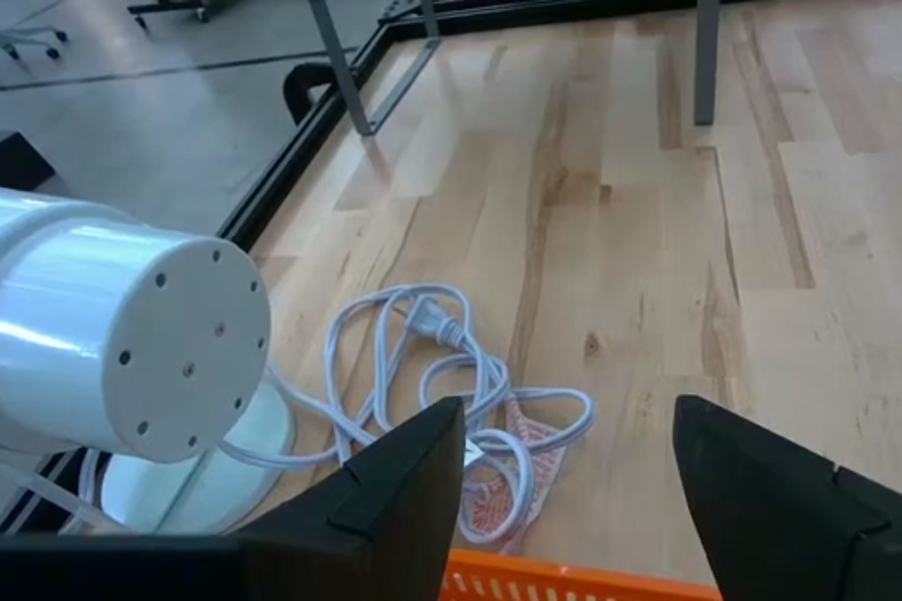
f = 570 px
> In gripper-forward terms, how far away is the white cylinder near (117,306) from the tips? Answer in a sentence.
Depth-wise, along the approach, the white cylinder near (117,306) lies in front of the fingers by 8.0 cm.
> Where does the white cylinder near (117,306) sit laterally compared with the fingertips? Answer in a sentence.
I need to move sideways to line up with the white cylinder near (117,306), and the move is 14.6 cm to the left.
